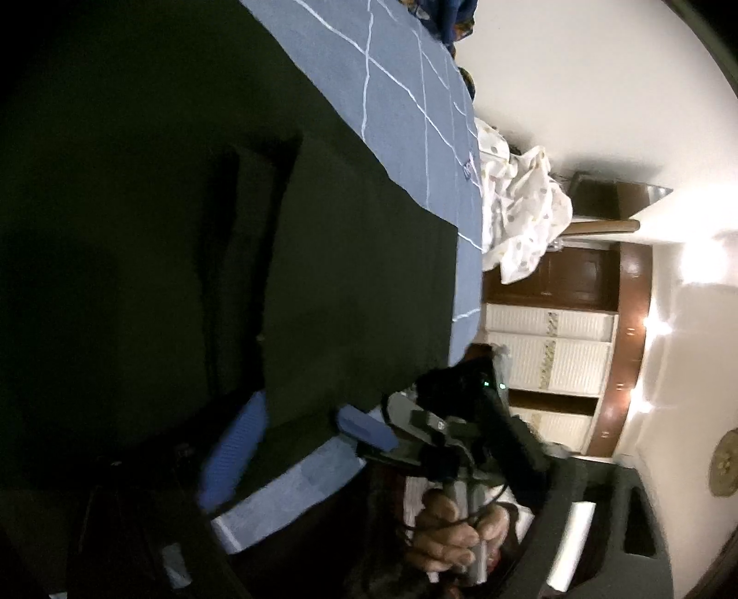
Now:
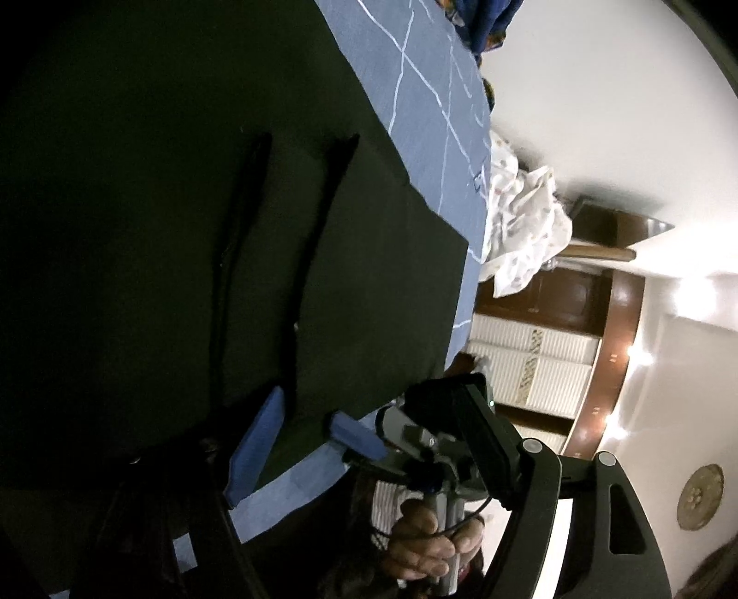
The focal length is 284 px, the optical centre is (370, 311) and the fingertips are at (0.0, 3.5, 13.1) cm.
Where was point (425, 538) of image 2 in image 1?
[447, 527]
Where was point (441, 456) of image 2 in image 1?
[452, 439]
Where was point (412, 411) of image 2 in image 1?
[423, 399]
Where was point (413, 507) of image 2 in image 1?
[432, 497]
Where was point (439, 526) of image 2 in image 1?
[461, 514]
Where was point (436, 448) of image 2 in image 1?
[446, 431]
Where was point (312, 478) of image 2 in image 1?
[325, 473]
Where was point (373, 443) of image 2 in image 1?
[384, 433]
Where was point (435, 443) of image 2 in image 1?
[444, 426]
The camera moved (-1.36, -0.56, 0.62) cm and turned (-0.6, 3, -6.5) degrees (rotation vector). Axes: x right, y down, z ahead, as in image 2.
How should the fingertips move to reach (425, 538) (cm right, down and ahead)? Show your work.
Match in image 1: (447, 527)
Lens distortion: too large to triangulate
Depth ~ 16.7 cm
Right of the camera ~ 4.4 cm
Down from the camera ~ 17.9 cm
From the fingertips = (right, down, depth) - fingertips = (4.4, 17.9, 16.7) - (0.0, 3.5, 13.1) = (4.4, 14.4, 3.6) cm
Between the fingers? no
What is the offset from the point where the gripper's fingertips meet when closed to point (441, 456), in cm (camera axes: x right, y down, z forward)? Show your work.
Match in image 1: (452, 439)
Lens distortion: too large to triangulate
Depth ~ 15.8 cm
Right of the camera ~ 4.5 cm
Down from the camera ~ 9.1 cm
From the fingertips = (right, down, depth) - fingertips = (4.5, 9.1, 15.8) - (0.0, 3.5, 13.1) = (4.5, 5.6, 2.7) cm
Between the fingers? no
